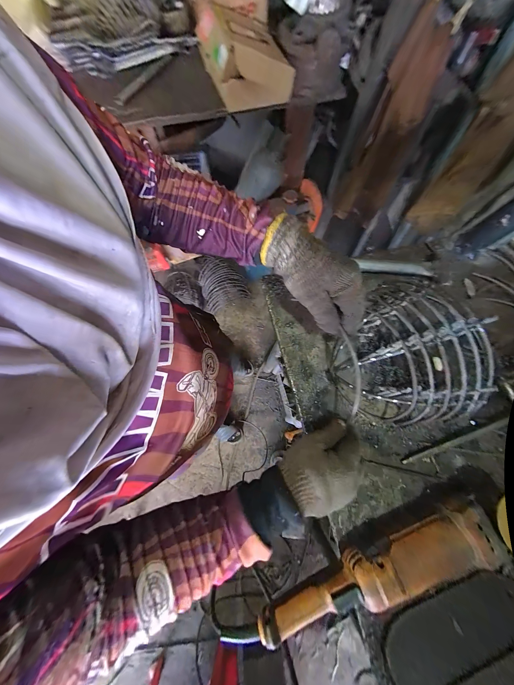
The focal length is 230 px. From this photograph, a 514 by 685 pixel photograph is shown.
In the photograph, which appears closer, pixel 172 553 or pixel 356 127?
pixel 172 553

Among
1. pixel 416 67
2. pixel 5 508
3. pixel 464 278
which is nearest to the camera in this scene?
pixel 5 508

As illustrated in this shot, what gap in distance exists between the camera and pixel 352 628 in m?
1.064

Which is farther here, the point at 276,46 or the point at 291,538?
the point at 291,538

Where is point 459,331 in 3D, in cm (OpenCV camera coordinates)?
(28.0, -1.5, 31.7)

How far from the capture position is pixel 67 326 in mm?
144

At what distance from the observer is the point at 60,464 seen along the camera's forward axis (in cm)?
12.6

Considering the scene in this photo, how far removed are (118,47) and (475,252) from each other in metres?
1.305

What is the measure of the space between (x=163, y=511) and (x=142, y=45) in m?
1.394

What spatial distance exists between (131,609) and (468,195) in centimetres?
128.6

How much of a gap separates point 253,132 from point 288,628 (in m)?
1.618

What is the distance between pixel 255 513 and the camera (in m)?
0.261

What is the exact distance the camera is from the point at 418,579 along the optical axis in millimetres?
276

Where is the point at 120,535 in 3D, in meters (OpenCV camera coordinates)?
(-0.149, 0.211, 0.251)

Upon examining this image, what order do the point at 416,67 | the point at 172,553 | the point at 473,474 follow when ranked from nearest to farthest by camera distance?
the point at 172,553
the point at 473,474
the point at 416,67

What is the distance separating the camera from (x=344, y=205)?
1.000 meters

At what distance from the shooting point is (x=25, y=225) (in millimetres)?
120

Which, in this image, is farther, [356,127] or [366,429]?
[356,127]

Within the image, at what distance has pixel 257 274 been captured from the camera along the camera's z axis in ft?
4.509

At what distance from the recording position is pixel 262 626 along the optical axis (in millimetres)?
275

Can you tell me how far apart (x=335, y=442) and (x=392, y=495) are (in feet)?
0.533

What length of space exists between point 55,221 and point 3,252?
3.0 centimetres

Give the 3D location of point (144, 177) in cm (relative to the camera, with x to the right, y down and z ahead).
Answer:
(-12.2, -17.9, 24.9)
